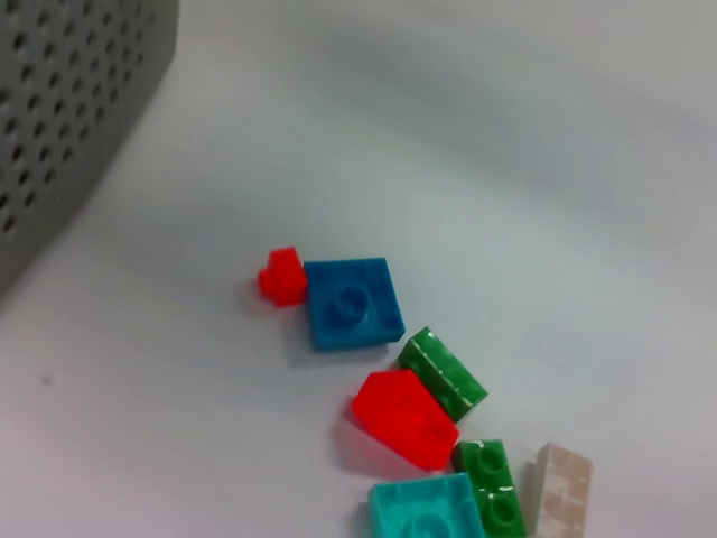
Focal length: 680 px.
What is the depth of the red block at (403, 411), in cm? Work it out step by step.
Actual size ~ 3.5 cm
Edge pixels: (364, 384), (453, 445)
Size in the image = sqrt((453 - 364)**2 + (445 - 384)**2) = 108 px
Distance from the camera = focal length * actual size / size in the image = 680 * 3.5 / 108 = 22.0 cm
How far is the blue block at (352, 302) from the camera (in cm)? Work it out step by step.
Actual size ~ 3.3 cm
Edge pixels: (307, 307), (396, 298)
Size in the image = sqrt((396 - 307)**2 + (307 - 298)**2) = 89 px
Distance from the camera = focal length * actual size / size in the image = 680 * 3.3 / 89 = 25.2 cm
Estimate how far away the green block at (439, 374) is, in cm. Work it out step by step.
Actual size ~ 3.0 cm
Edge pixels: (409, 341), (470, 408)
Size in the image = sqrt((470 - 409)**2 + (408 - 341)**2) = 91 px
Distance from the camera = focal length * actual size / size in the image = 680 * 3.0 / 91 = 22.4 cm
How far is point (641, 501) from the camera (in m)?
0.239
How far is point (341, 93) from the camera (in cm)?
31.6
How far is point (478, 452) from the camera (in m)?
0.223
